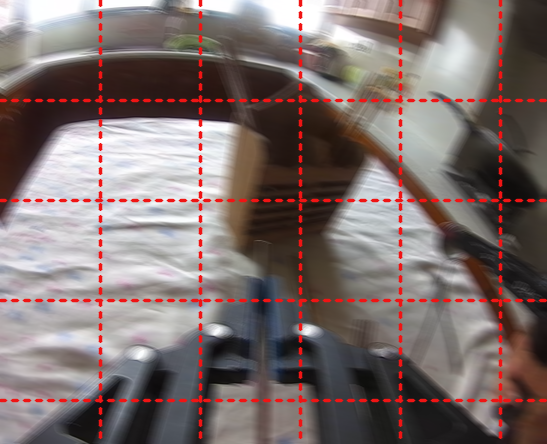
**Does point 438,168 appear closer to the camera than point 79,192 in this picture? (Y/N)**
N

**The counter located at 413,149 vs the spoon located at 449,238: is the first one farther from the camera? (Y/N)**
Y

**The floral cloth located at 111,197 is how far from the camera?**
28.3 cm

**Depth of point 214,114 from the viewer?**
128.9 cm

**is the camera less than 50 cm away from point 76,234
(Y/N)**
Y

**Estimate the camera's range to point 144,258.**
23.9 cm

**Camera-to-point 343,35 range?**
149.8 cm

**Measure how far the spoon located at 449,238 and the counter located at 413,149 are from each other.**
62.4 cm

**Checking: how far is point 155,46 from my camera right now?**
123.5 cm

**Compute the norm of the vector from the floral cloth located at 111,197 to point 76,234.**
7.6 cm

